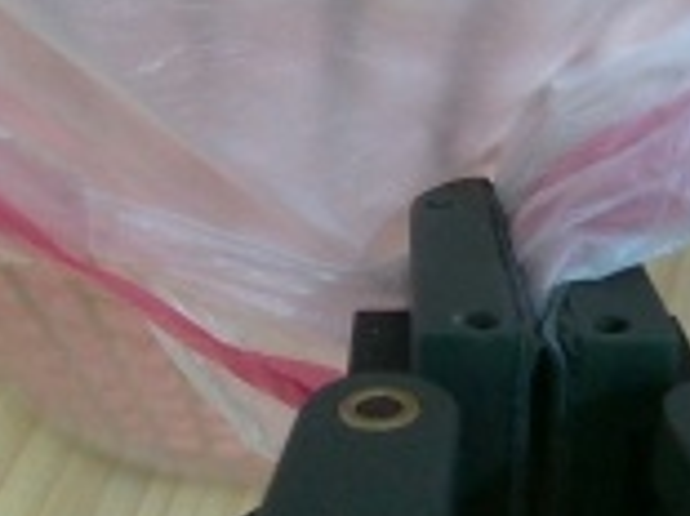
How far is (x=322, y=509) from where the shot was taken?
6.7cm

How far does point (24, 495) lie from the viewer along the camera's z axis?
22.5 cm

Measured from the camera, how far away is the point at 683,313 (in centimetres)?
25.8

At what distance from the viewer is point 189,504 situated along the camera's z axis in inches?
8.86

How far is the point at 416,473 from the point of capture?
0.071 meters
